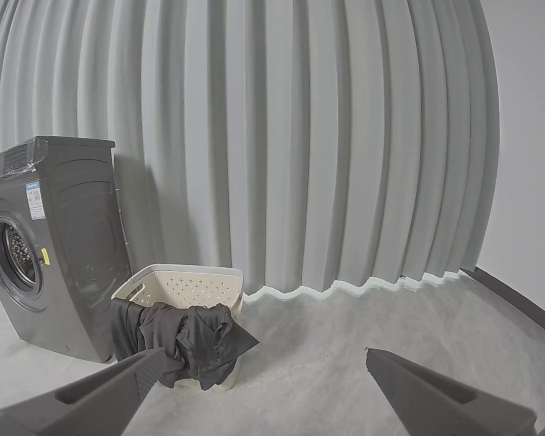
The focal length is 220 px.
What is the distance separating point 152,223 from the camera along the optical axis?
3.448 feet

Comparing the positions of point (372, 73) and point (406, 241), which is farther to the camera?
point (406, 241)

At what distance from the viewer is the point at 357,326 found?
2.942 ft

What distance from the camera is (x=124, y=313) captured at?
47.4 centimetres

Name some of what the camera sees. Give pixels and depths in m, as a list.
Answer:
- basket (184, 286): 0.742 m
- clothes (182, 340): 0.430 m

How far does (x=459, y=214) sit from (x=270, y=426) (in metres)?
1.50

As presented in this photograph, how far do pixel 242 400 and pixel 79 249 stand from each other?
0.74 m

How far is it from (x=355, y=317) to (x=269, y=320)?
0.42 metres

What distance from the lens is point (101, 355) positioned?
22.83 inches

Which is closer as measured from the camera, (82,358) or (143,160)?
(82,358)

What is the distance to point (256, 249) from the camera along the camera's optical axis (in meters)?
1.09

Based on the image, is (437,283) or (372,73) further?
(437,283)

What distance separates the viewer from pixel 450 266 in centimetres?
126.3

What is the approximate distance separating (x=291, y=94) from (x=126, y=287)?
1.00 metres

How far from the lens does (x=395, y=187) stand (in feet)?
3.59

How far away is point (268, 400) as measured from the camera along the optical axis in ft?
1.80

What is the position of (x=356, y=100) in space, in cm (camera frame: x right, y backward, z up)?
(41.9, -99.7, 58.6)

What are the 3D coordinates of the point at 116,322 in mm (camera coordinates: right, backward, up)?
(-426, -470, -277)
